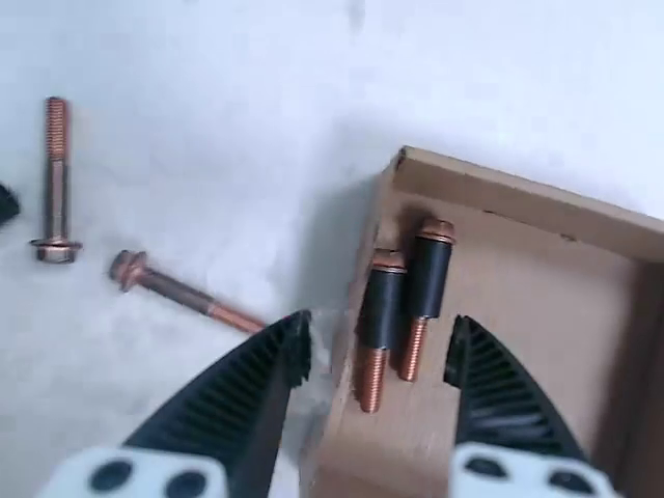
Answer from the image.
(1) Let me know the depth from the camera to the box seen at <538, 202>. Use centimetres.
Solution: 17.4 centimetres
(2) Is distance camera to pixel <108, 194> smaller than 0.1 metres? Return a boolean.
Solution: false
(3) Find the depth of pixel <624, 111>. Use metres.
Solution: 0.215 metres
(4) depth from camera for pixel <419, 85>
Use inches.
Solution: 8.2 inches
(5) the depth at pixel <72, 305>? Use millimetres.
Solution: 204 millimetres
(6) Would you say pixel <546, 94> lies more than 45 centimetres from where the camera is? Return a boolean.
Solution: false
